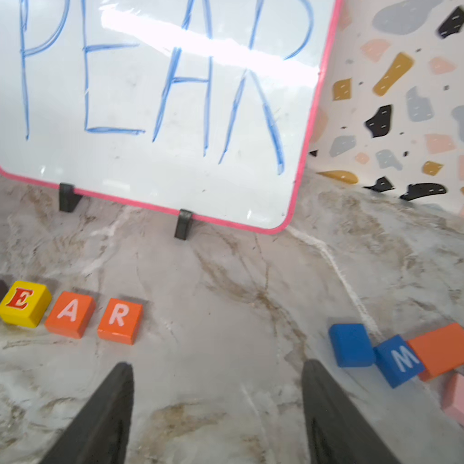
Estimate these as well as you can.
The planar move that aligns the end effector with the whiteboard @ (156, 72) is 0.07 metres to the left and 0.06 metres up.
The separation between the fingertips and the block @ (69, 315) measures 0.22 metres.
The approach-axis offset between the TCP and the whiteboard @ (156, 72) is 0.27 metres.
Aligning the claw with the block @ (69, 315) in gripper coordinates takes 0.13 metres to the left and 0.11 metres down.
